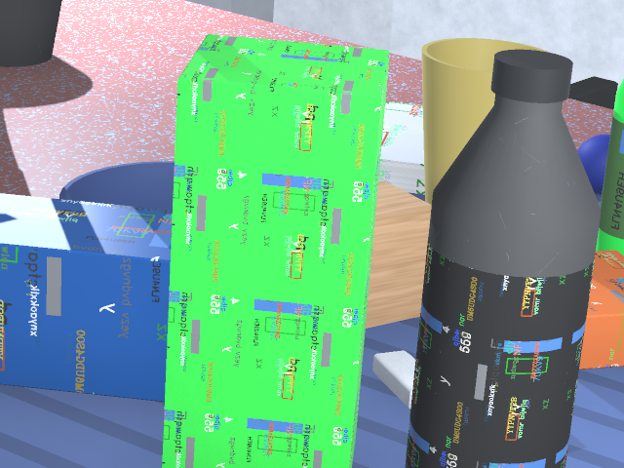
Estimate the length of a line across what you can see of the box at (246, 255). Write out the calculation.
Actual size ≈ 7.6 cm
Opposite edges: (170, 249), (369, 267)
Size in pixels = √((369 − 170)² + (267 − 249)²) = 200 px
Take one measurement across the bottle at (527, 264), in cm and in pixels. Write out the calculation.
Actual size ≈ 6.5 cm
Opposite edges: (426, 254), (592, 272)
Size in pixels = √((592 − 426)² + (272 − 254)²) = 167 px
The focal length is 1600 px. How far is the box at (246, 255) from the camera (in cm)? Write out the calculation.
Depth = focal length × actual size ÷ size in pixels = 1600 × 7.6 ÷ 200 = 60.8 cm
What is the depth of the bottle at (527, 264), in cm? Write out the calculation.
Depth = focal length × actual size ÷ size in pixels = 1600 × 6.5 ÷ 167 = 62.3 cm
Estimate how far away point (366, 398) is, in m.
0.754
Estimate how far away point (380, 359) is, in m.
0.771
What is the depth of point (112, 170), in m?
0.950
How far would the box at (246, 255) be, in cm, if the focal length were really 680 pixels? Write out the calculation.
Depth = focal length × actual size ÷ size in pixels = 680 × 7.6 ÷ 200 = 25.8 cm
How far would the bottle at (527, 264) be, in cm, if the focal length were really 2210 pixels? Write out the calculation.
Depth = focal length × actual size ÷ size in pixels = 2210 × 6.5 ÷ 167 = 86.0 cm
